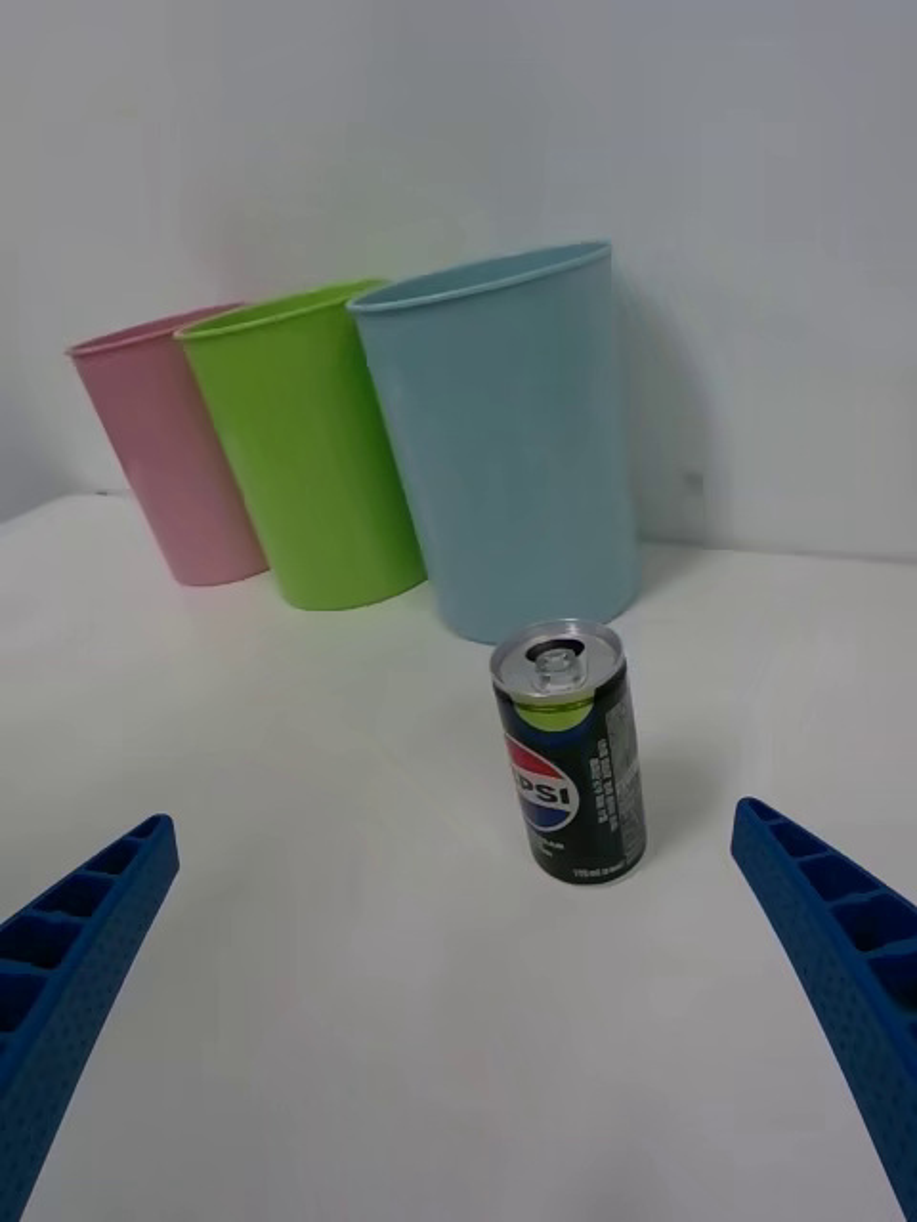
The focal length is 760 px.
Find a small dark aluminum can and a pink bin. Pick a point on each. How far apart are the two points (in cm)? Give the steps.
Small dark aluminum can: at (570, 749), depth ≈ 28.1 cm
Pink bin: at (170, 463), depth ≈ 63.3 cm
Gap in the image plane ≈ 33.3 cm
Depth gap = 63.3 − 28.1 = 35.2 cm
Total distance = √(gap in the image plane² + depth gap²) = √(33.3² + 35.2²) = 48.5 cm
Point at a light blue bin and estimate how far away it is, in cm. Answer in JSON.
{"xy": [505, 436], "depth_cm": 42.2}
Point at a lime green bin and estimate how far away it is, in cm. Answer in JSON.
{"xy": [318, 443], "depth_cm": 52.5}
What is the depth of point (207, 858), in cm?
38.2
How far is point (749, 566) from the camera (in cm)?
51.8
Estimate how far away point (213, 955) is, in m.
0.328
